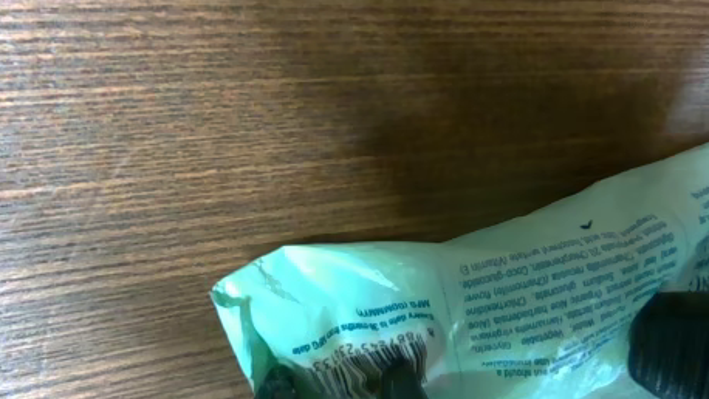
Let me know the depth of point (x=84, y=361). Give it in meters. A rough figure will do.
0.09
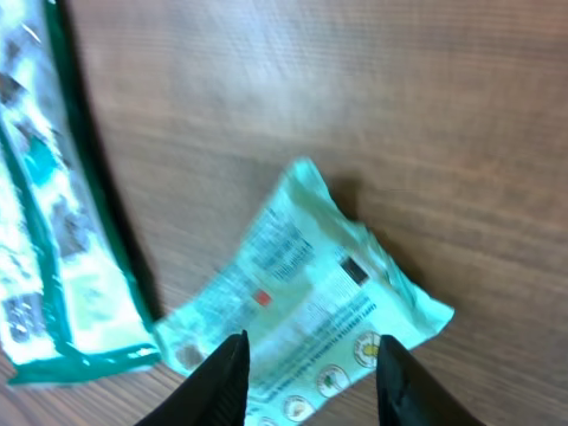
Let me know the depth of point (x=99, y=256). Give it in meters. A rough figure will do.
0.22
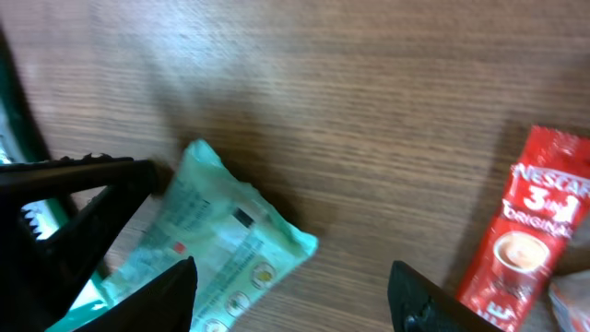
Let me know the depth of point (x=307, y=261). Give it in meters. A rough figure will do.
0.16
